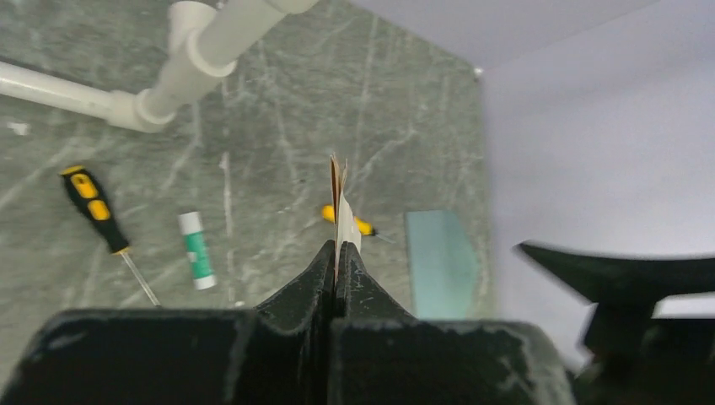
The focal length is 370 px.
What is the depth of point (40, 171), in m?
0.31
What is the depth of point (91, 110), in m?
0.32
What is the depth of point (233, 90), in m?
0.44
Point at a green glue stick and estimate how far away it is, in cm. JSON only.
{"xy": [190, 219], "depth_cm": 37.5}
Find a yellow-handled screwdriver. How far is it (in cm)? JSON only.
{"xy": [85, 191], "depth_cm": 31.2}
